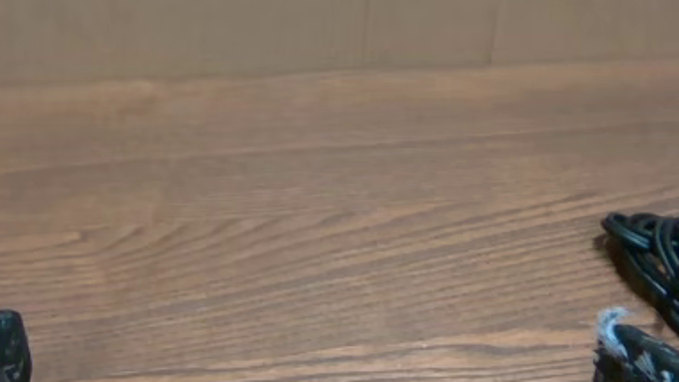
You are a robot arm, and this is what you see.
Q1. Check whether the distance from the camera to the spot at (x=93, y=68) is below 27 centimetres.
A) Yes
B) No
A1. B) No

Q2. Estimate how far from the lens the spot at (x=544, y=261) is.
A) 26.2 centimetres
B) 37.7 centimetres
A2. B) 37.7 centimetres

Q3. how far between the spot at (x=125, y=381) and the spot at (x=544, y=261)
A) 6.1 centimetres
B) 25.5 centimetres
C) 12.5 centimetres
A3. B) 25.5 centimetres

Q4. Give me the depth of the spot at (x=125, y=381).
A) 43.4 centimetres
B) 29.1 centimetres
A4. B) 29.1 centimetres

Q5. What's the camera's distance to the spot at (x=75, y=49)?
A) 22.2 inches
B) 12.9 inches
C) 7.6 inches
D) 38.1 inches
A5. A) 22.2 inches

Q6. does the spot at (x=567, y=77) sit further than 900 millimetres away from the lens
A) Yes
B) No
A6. B) No

